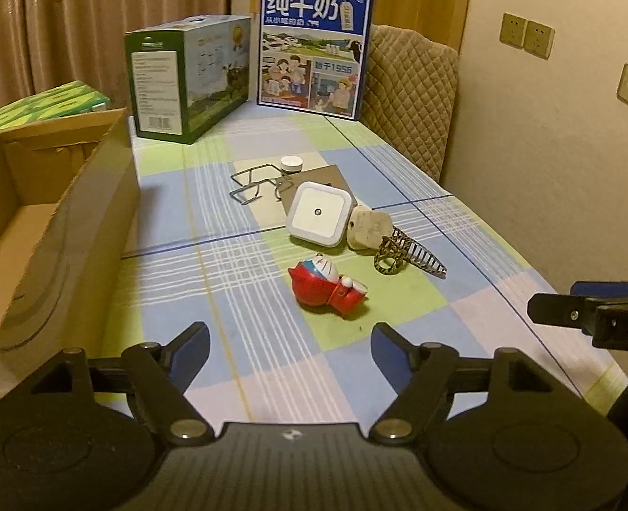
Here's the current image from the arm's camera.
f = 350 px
Measure the straight-line distance from pixel column 426, row 486 to pixel column 460, row 103.
A: 158.9 centimeters B: 113.4 centimeters
B
What's the z-distance of pixel column 426, row 486 from the camera?
A: 13.9 centimeters B: 8.0 centimeters C: 4.6 centimeters D: 24.0 centimeters
C
Pixel column 69, row 34 vs pixel column 34, row 267: is the first one nearer the camera?
A: Yes B: No
B
If I'm looking through this camera, how far away is pixel column 460, row 103?
A: 48.9 centimeters B: 95.7 centimeters C: 187.4 centimeters D: 25.0 centimeters
B
